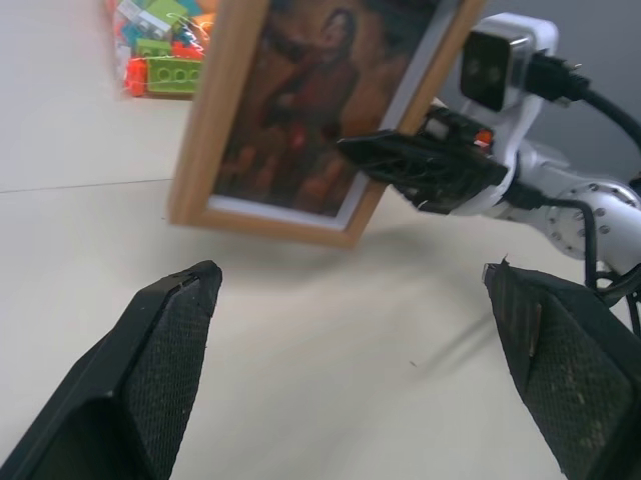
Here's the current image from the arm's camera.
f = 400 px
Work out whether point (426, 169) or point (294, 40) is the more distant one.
Point (426, 169)
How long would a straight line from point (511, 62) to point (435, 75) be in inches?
1.5 inches
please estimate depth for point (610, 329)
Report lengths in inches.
2.5 inches
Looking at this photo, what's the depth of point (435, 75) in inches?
8.4 inches
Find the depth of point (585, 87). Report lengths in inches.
7.9 inches
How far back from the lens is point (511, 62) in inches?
7.8 inches
